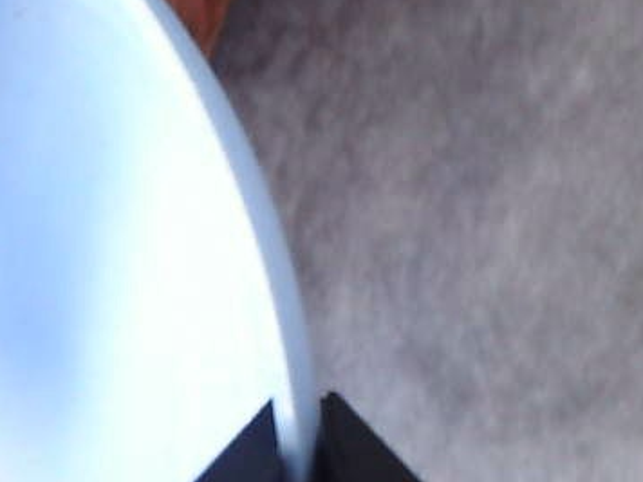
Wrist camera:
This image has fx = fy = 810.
Query: Guess how far the point at 468,262 is from the lens. Round it.
Result: 9in
Query: Which one is less deep in the scene, the point at 542,101 or the plate seen at 18,206?
Result: the plate seen at 18,206
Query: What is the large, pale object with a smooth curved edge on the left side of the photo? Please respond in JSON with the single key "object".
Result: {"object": "plate"}
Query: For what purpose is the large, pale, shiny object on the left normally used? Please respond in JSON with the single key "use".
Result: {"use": "serving or holding food"}
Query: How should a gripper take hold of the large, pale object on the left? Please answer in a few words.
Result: Gently pinch its rim, keeping it level.
